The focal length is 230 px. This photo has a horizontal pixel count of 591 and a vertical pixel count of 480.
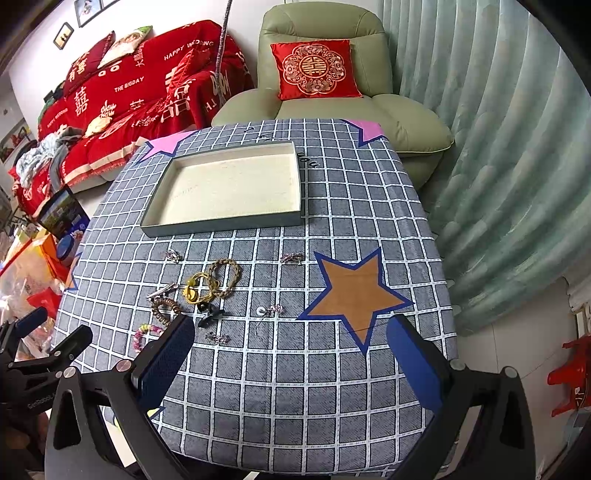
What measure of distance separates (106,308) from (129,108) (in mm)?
1718

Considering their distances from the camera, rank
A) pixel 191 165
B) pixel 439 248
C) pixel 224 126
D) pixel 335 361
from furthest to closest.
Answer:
pixel 439 248 → pixel 224 126 → pixel 191 165 → pixel 335 361

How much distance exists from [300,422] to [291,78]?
4.008ft

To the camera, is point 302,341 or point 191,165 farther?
point 191,165

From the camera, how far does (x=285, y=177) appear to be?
0.428 metres

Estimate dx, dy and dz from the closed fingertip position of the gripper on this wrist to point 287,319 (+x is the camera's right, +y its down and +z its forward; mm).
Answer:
(-4, 52, 159)

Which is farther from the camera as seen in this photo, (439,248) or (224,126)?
(439,248)

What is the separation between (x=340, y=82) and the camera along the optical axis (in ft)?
2.782

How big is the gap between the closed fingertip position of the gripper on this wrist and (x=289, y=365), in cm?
16.3

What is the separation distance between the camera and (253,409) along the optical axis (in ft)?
0.747

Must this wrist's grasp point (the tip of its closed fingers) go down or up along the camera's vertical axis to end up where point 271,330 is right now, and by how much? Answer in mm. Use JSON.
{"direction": "down", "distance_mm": 64}

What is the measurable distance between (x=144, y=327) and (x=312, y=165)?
1.409 ft

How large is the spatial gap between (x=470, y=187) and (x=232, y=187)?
84.5 centimetres

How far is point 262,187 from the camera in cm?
41.5

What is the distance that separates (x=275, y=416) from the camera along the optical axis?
22.3 centimetres

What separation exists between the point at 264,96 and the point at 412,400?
1139 mm

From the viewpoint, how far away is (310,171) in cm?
43.6

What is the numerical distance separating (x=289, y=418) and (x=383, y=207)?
1.210 feet

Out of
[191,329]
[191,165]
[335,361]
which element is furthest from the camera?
[191,165]

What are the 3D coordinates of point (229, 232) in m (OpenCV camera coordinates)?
(-0.099, -0.032, 0.366)

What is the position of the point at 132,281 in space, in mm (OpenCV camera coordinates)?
(-274, 51, 326)

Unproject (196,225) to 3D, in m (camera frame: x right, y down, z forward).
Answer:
(-0.152, -0.045, 0.347)

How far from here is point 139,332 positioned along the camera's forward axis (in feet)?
0.911

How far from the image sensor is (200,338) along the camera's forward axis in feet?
0.911

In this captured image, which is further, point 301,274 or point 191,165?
point 191,165

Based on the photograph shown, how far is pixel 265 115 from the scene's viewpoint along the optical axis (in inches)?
29.95

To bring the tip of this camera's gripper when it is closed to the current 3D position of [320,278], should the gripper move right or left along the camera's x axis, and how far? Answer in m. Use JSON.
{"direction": "right", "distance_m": 0.041}
